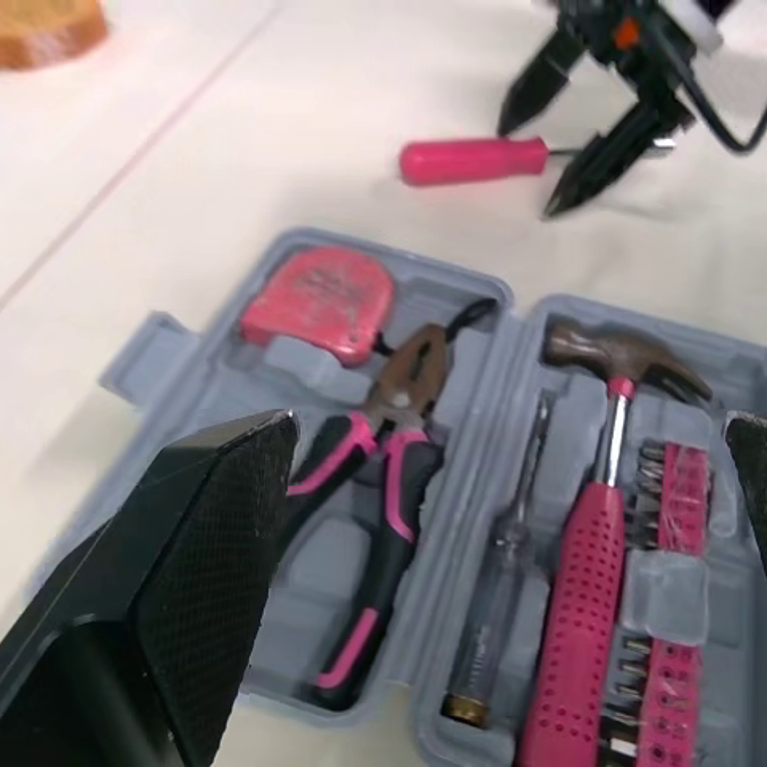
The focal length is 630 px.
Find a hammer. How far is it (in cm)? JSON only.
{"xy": [561, 726], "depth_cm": 19.1}
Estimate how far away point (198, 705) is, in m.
0.066
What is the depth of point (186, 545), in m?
0.063
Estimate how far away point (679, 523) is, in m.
0.234
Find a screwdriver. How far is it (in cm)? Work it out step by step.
Location: (508, 555)
Edge pixels: (462, 721), (551, 398)
Span in pixels = sqrt((551 - 462)^2 + (721 - 398)^2) = 335 px
Real span: about 12.8 cm
Distance = focal length * real span / span in pixels = 630 * 12.8 / 335 = 24.1 cm
